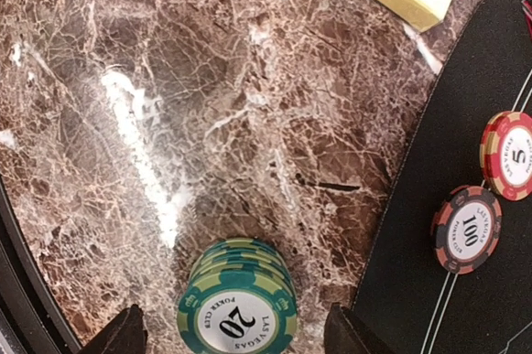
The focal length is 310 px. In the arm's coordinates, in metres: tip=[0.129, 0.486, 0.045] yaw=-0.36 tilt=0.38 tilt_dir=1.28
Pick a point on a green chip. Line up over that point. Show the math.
Green chip: pixel (237, 314)
Spot straight below the gripper: (235, 325)
Error right in the picture: about 0.000 m
Error up in the picture: about 0.005 m
Picture right, in the arm's axes = (cos(yaw), sin(yaw)) = (cos(-0.36), sin(-0.36)) = (0.936, -0.352)
Picture up, in the arm's axes = (-sin(yaw), cos(yaw)) = (0.352, 0.936)
Move = error right * picture right + error up * picture up = 0.000 * (0.936, -0.352) + 0.005 * (0.352, 0.936) = (0.002, 0.005) m
Goal = tip + move = (0.129, 0.486) + (0.002, 0.005) = (0.131, 0.491) m
Length of the move = sqrt(0.002^2 + 0.005^2) = 0.005 m
Lined up already (within 0.02 m)? 0.005 < 0.02, so yes
